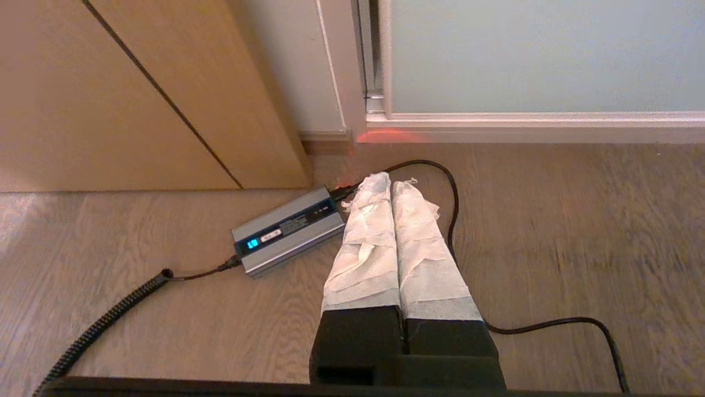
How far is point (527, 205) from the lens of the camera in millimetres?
775

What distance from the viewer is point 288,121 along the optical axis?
64.8cm

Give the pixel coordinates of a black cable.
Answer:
[456,204]

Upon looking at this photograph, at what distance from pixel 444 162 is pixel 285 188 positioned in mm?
378

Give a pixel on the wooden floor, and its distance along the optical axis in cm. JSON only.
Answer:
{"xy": [578, 221], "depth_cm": 75.0}

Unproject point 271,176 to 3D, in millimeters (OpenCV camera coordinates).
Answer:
(-178, -56, 779)

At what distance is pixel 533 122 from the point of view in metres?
0.79

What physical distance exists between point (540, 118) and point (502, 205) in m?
0.21

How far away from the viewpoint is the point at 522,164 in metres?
0.82

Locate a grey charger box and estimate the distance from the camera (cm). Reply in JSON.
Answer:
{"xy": [288, 228], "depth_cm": 75.2}

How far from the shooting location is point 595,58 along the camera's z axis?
63.2 centimetres

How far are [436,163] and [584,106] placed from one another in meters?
0.33

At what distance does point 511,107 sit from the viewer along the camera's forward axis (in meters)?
0.78

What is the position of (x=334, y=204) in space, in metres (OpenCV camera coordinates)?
(-0.040, 0.005, 0.767)

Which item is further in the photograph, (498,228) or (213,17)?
(498,228)

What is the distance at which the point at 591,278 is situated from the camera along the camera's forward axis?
2.298ft

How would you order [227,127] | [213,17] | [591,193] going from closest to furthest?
[213,17]
[227,127]
[591,193]

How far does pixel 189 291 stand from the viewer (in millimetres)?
772

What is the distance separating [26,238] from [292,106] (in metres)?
0.75

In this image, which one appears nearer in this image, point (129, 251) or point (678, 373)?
point (678, 373)
